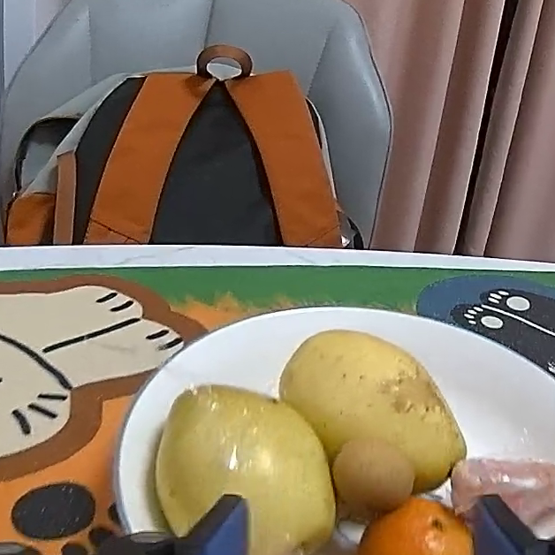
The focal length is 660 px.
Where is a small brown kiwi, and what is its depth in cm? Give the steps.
Pixel: (372, 475)
Edges: (332, 477), (414, 477)
Apparent size = 414 − 332 = 82 px
Real size ≈ 2.9 cm
Distance = focal length × real size / apparent size = 660 × 2.9 / 82 = 23.3 cm
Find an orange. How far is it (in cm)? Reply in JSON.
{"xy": [416, 551], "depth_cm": 21.5}
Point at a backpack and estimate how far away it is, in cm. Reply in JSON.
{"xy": [176, 160], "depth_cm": 63.7}
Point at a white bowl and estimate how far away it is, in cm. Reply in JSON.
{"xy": [510, 406], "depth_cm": 30.9}
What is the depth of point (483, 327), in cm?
41.7
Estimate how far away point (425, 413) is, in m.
0.25
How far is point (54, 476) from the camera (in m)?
0.26
